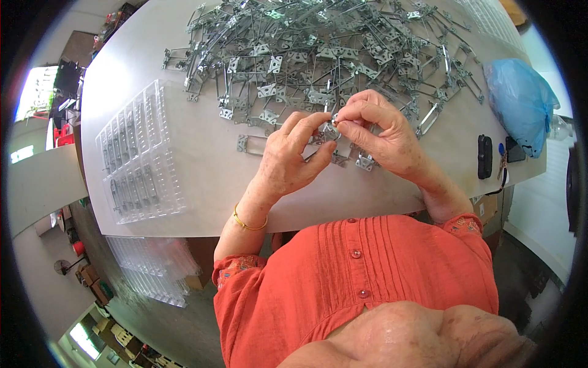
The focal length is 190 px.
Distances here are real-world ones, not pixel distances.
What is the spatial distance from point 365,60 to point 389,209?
311mm

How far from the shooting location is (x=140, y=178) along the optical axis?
40.0 cm

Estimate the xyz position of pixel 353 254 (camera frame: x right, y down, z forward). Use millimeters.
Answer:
(79, 88, 234)

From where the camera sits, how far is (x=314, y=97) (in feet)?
0.920

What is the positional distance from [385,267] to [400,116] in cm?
19.1

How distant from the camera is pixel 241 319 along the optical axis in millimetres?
207

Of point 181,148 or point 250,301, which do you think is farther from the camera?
point 181,148

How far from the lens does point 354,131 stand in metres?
0.220

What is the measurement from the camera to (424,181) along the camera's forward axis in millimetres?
218

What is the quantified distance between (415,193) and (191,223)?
1.762 ft

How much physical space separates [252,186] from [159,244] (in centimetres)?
56.3

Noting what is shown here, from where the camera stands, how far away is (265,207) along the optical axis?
0.951 feet

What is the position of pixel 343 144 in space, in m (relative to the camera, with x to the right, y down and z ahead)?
(0.090, -0.082, 0.335)

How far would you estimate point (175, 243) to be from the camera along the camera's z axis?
2.034 feet

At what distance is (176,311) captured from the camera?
172.5 centimetres

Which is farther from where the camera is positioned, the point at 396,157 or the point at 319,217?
the point at 319,217

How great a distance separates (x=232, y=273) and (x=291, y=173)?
20.5cm

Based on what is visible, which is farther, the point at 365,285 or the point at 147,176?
the point at 147,176

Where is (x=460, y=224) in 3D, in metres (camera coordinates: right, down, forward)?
(0.305, 0.066, 0.240)

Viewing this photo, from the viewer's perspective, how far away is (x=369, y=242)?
23.7cm

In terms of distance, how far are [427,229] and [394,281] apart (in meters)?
0.098

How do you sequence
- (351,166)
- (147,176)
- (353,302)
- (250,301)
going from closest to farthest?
(353,302)
(250,301)
(351,166)
(147,176)

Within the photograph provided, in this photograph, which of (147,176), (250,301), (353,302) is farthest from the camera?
(147,176)
